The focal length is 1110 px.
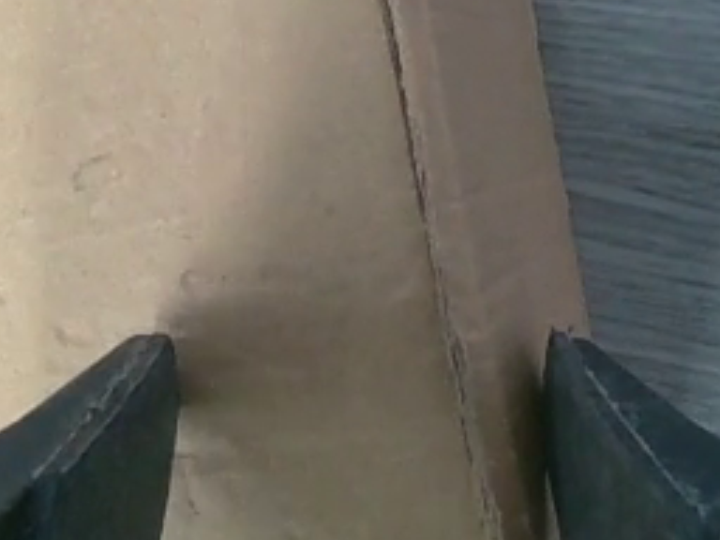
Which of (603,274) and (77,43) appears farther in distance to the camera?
(603,274)

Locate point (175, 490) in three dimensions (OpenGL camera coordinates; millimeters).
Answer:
(-25, -30, -153)

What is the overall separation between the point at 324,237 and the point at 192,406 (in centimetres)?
3.1

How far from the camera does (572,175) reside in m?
0.19

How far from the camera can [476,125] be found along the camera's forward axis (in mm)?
147

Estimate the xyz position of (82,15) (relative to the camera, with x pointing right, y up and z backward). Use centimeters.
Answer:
(-3.9, 3.6, -15.6)

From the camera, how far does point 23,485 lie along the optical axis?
0.09 meters

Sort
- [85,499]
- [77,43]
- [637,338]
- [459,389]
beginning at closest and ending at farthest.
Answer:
[85,499] → [459,389] → [77,43] → [637,338]

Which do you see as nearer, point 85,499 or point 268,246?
point 85,499

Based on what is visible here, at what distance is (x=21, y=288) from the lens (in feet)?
0.53

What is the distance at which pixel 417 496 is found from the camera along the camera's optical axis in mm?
137

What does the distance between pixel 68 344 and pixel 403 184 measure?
0.06 m

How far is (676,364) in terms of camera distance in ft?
0.60

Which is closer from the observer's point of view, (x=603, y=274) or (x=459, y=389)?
(x=459, y=389)

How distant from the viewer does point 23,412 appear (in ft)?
0.54

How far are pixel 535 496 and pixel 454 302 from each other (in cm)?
2.7

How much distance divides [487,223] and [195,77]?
4.4cm

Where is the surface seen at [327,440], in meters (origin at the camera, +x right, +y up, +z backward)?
(-0.004, -0.022, -0.142)

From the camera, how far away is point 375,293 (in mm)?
139

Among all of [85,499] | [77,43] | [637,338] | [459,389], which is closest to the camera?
[85,499]

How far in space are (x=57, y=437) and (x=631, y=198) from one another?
0.361ft

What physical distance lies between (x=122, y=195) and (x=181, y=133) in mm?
13

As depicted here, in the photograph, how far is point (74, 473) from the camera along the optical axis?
102 mm
